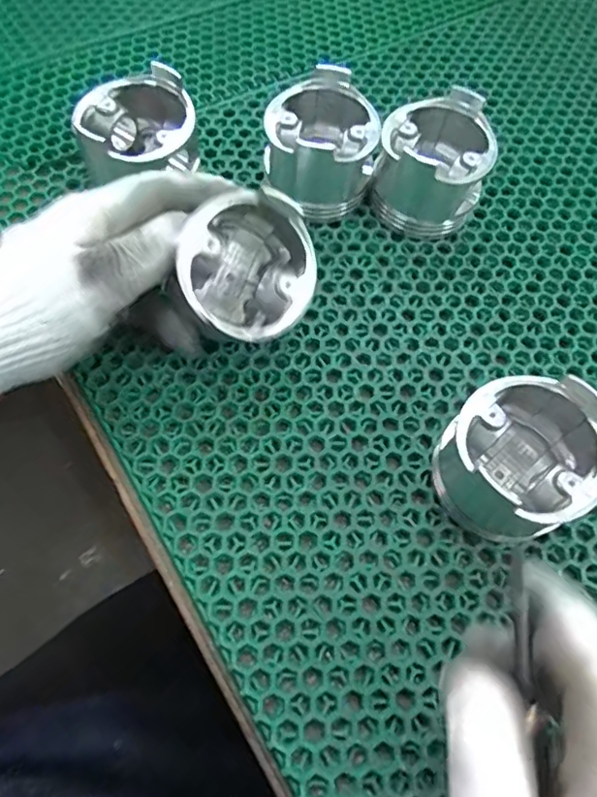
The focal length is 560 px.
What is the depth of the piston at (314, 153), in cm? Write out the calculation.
Edge pixels: (322, 64), (322, 223)
Actual span ≈ 10.0 cm
Span in the image = 223 - 64 = 159 px
Depth = focal length × actual span / span in the image = 560 × 10.0 / 159 = 35.2 cm
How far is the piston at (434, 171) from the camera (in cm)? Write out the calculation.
Edge pixels: (435, 97), (435, 239)
Actual span ≈ 9.0 cm
Span in the image = 239 - 97 = 142 px
Depth = focal length × actual span / span in the image = 560 × 9.0 / 142 = 35.5 cm
